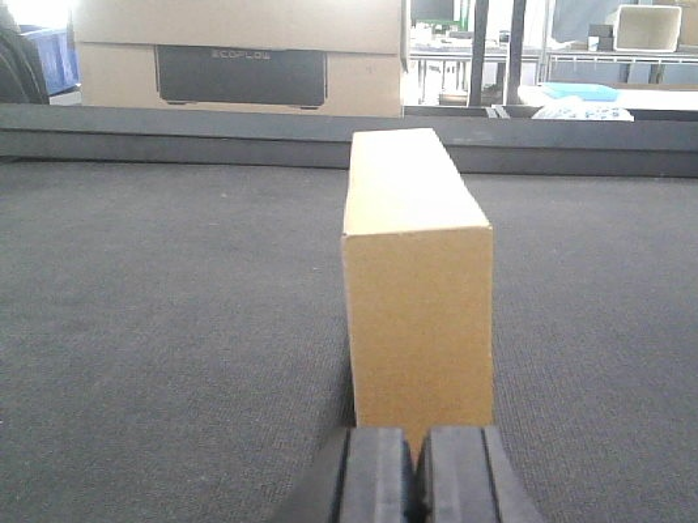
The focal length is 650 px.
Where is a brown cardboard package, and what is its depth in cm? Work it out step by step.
Location: (416, 275)
Edge pixels: (345, 293), (492, 293)
Span in pixels = 492 - 345 = 147 px
Actual span: about 5.6 cm
Depth = focal length * actual span / span in pixels = 650 * 5.6 / 147 = 24.8 cm
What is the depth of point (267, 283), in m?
0.57
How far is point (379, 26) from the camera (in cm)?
92.5
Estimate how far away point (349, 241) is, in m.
0.24
